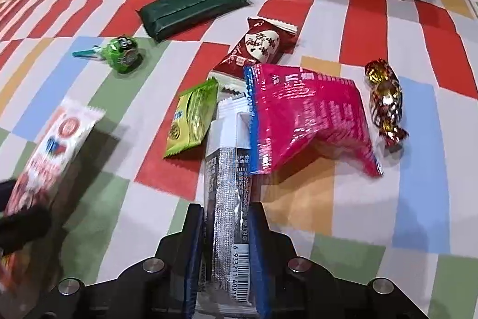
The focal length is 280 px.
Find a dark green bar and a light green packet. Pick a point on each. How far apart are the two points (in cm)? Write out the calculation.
Dark green bar: at (193, 6), depth ~ 20.9 cm
Light green packet: at (191, 120), depth ~ 14.1 cm
Offset across the image ~ 9.7 cm
Depth offset = 20.9 - 14.1 = 6.8 cm
Distance = sqrt(offset across the image**2 + depth offset**2) = sqrt(9.7**2 + 6.8**2) = 11.8 cm
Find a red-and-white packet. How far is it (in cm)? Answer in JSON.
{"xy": [259, 45], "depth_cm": 16.1}
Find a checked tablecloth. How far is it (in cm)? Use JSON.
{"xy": [358, 209], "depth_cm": 12.3}
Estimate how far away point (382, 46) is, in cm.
17.3
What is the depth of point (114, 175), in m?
0.153
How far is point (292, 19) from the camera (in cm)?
19.7
